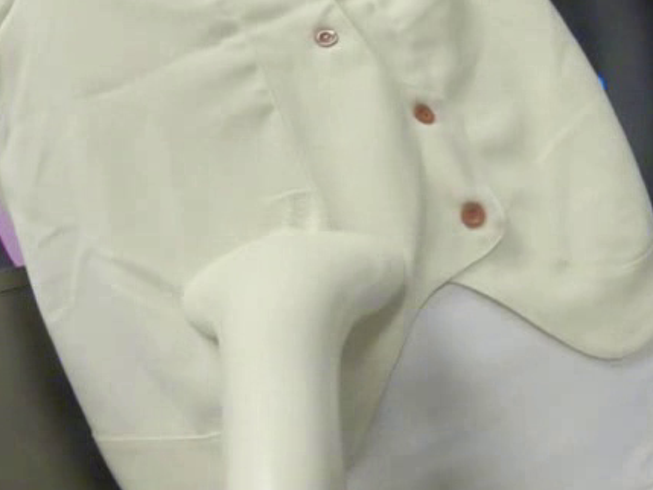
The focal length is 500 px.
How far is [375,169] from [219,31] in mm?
146

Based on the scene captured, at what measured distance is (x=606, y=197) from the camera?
0.290 metres

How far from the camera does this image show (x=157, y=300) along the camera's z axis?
0.262 metres

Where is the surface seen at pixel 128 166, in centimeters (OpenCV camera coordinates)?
(-11.4, -5.6, 27.3)

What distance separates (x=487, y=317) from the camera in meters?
0.283

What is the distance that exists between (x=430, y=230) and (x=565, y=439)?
17.7 cm

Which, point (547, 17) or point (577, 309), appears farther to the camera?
point (547, 17)

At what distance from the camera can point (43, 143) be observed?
273mm

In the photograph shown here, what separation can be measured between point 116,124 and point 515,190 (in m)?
0.247

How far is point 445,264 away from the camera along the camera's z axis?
289mm

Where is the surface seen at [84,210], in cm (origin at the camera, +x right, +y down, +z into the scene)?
(-14.0, -2.7, 26.7)

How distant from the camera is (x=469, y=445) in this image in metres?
0.269

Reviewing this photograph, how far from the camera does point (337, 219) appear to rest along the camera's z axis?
0.939ft

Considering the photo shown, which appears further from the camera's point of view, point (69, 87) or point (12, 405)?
point (69, 87)

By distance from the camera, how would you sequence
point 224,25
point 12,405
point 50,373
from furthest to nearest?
point 224,25 → point 50,373 → point 12,405

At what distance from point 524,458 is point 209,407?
7.84 inches

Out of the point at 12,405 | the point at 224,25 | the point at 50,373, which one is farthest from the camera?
the point at 224,25

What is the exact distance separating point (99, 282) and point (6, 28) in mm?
238

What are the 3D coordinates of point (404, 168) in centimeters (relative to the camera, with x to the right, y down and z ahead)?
(4.6, -5.3, 29.3)

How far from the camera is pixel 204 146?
281 mm

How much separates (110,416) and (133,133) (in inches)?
7.71

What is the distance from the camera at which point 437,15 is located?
1.022 ft
